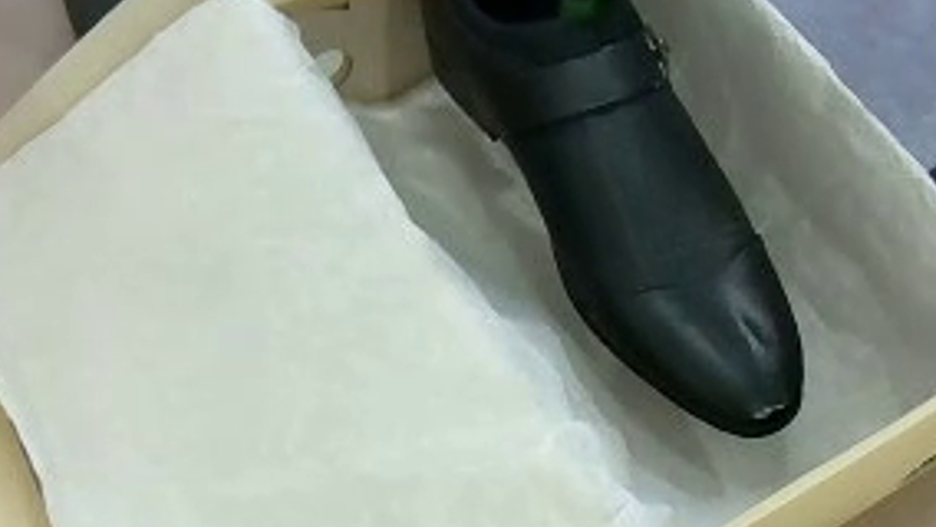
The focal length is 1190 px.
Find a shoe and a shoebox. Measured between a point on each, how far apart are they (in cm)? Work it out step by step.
Shoe: at (664, 261), depth: about 46.6 cm
Shoebox: at (921, 334), depth: about 51.3 cm
Difference across the image: about 13.9 cm
Depth difference = 51.3 - 46.6 = 4.7 cm
Straight-line distance = sqrt(difference across the image^2 + depth difference^2) = sqrt(13.9^2 + 4.7^2) = 14.7 cm
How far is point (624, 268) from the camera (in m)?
0.471
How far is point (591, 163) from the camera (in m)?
0.472
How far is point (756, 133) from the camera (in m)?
0.554
